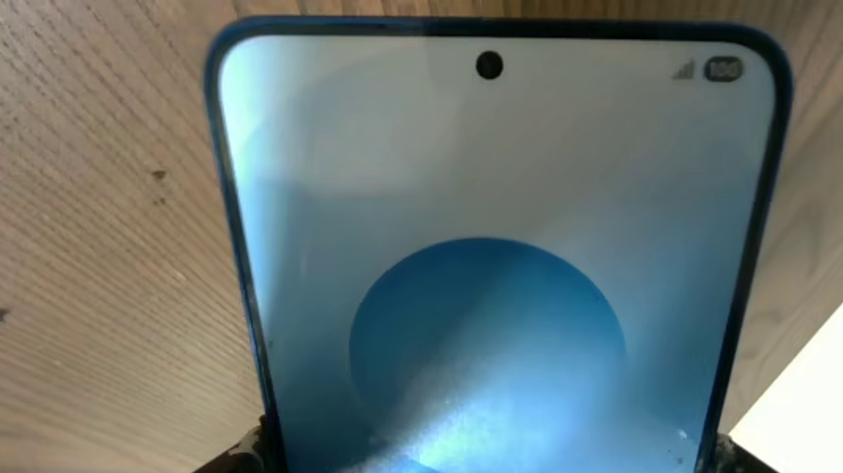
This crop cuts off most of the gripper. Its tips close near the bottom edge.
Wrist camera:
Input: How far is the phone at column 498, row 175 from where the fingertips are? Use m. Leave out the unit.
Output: 0.055
